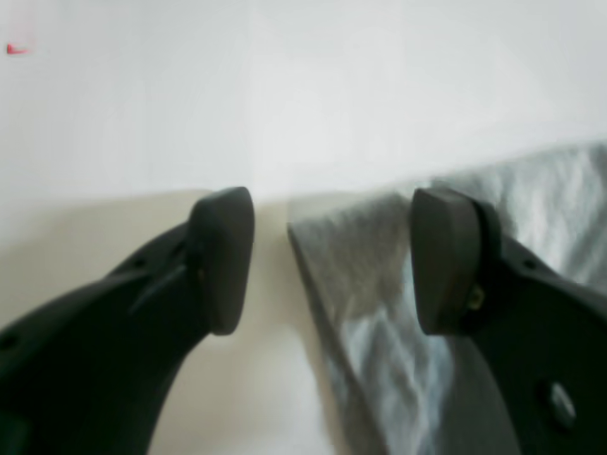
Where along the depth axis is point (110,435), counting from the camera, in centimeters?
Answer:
Its depth is about 6.7 centimeters.
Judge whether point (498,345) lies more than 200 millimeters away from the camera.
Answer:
no
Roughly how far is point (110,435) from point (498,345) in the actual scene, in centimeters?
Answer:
Approximately 8.2 centimeters.
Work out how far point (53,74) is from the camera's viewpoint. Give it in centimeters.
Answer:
11.4 centimeters.
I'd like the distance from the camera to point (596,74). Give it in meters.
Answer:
Maybe 0.116 meters.
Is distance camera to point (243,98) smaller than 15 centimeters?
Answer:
yes
